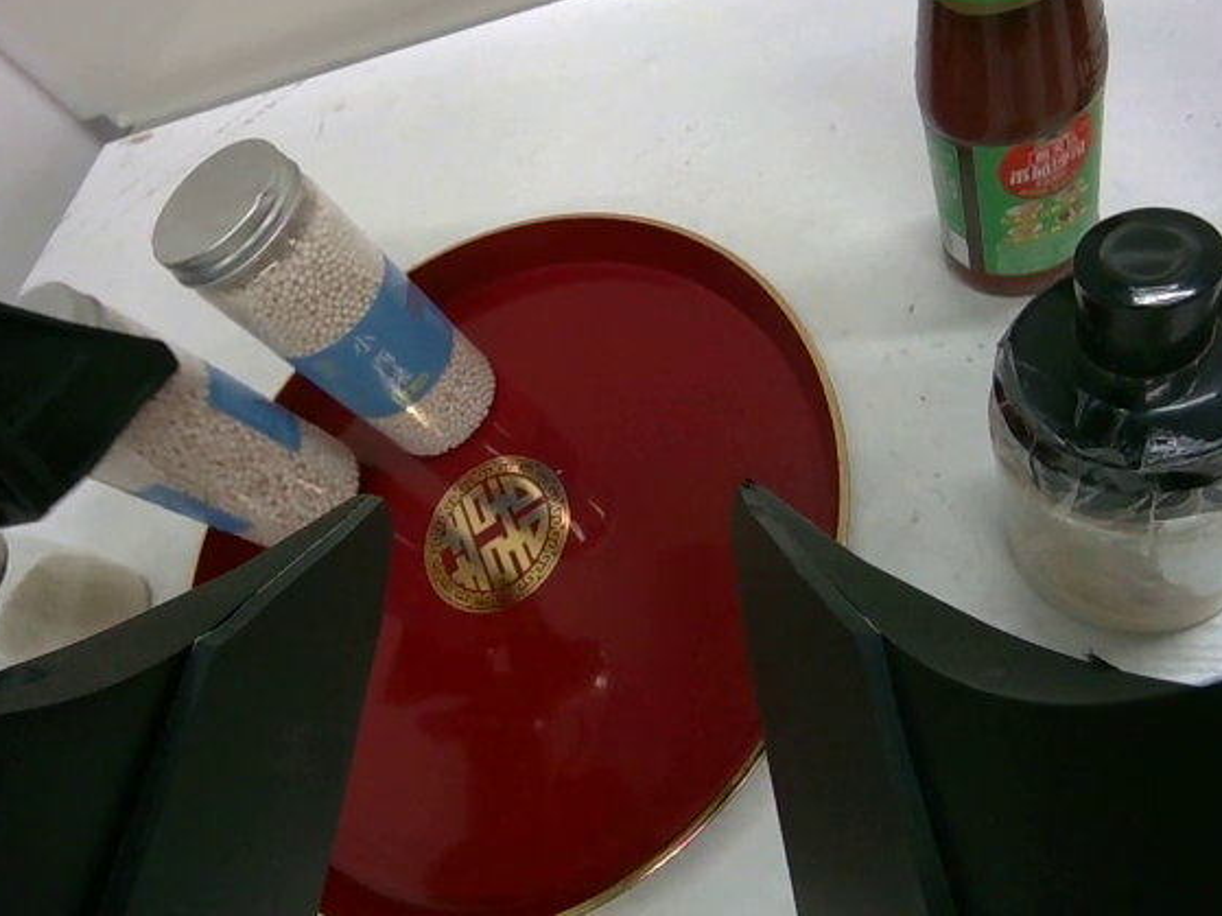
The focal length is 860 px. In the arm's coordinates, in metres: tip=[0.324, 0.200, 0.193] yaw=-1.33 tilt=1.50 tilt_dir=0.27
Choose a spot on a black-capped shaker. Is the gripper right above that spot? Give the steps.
Black-capped shaker: at (1144, 438)
Where the gripper would land: (807, 732)
Gap right in the image ≈ 0.100 m
Gap up in the image ≈ 0.021 m
Image right, in the arm's axes = (cos(yaw), sin(yaw)) = (cos(-1.33), sin(-1.33)) = (0.238, -0.971)
Image up, in the arm's axes = (-sin(yaw), cos(yaw)) = (0.971, 0.238)
Move = gap right × image right + gap up × image up = 0.100 × (0.238, -0.971) + 0.021 × (0.971, 0.238) = (0.044, -0.092) m
Target = tip + move = (0.324, 0.200) + (0.044, -0.092) = (0.368, 0.108) m
Distance to move = √(0.044² + (-0.092)²) = 0.102 m
Lined up (within 0.02 m)? 0.102 ≥ 0.02, so no
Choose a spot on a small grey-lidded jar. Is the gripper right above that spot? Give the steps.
Small grey-lidded jar: at (16, 602)
Where the gripper would land: (807, 732)
Gap right in the image ≈ -0.329 m
Gap up in the image ≈ 0.080 m
Image right, in the arm's axes = (cos(yaw), sin(yaw)) = (cos(-1.33), sin(-1.33)) = (0.238, -0.971)
Image up, in the arm's axes = (-sin(yaw), cos(yaw)) = (0.971, 0.238)
Move = gap right × image right + gap up × image up = -0.329 × (0.238, -0.971) + 0.080 × (0.971, 0.238) = (-0.001, 0.338) m
Target = tip + move = (0.324, 0.200) + (-0.001, 0.338) = (0.323, 0.538) m
Distance to move = √((-0.001)² + 0.338²) = 0.338 m
Lined up (within 0.02 m)? 0.338 ≥ 0.02, so no
